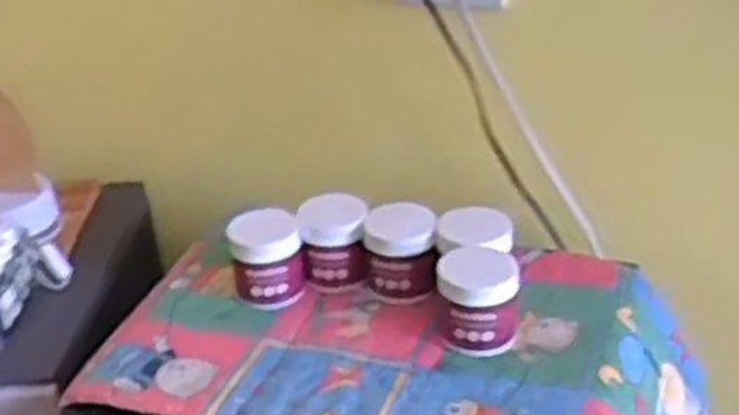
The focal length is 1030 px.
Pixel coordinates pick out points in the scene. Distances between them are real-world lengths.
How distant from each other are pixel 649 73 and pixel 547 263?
0.238 metres

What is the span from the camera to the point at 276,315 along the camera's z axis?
1014 mm

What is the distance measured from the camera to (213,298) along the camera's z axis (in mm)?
1046

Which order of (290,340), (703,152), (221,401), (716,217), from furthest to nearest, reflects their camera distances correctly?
(716,217) → (703,152) → (290,340) → (221,401)

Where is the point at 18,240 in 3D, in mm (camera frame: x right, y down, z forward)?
(-370, 34, 1074)

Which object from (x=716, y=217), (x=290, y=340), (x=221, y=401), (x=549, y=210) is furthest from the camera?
(x=716, y=217)

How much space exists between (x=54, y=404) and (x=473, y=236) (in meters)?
0.433

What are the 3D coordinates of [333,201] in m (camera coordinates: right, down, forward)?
(-0.037, -0.006, 1.048)

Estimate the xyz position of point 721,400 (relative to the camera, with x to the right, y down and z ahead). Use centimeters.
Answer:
(36.4, 20.0, 108.3)

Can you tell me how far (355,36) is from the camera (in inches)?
43.70

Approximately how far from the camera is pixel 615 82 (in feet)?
3.682

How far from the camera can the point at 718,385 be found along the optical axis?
1074 mm

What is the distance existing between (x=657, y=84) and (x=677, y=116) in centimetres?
8.2

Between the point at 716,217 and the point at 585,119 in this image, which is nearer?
the point at 585,119

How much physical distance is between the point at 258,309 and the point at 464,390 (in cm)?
23.2

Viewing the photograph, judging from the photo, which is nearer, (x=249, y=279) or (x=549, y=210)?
(x=249, y=279)

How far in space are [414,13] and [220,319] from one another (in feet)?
1.188

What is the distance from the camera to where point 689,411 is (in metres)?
1.012

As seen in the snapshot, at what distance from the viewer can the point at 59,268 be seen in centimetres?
110.3

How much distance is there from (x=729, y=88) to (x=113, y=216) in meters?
0.729

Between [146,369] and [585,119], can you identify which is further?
[585,119]

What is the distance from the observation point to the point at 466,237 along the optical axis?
985 millimetres

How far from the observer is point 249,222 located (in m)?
1.015
